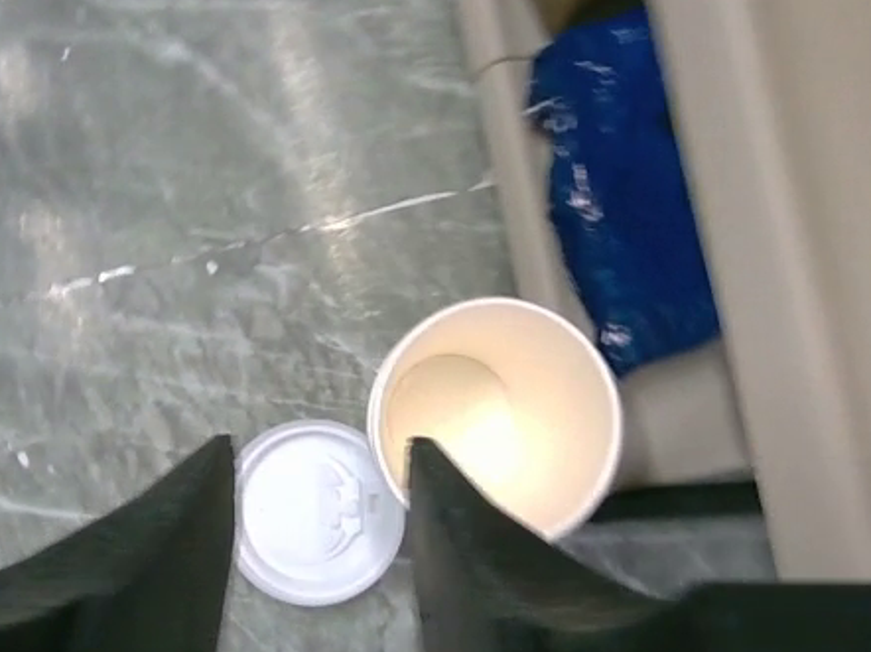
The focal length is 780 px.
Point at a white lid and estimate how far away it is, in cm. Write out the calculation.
Position in the image: (318, 511)
Edges: (320, 420), (320, 605)
Span in the image = 605 - 420 = 185 px
True span: about 9.3 cm
Depth = focal length * true span / span in the image = 780 * 9.3 / 185 = 39.2 cm
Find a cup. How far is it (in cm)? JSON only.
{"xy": [493, 379], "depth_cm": 32.6}
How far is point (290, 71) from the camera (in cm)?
42.4
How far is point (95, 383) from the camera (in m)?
0.414
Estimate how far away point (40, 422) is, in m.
0.412
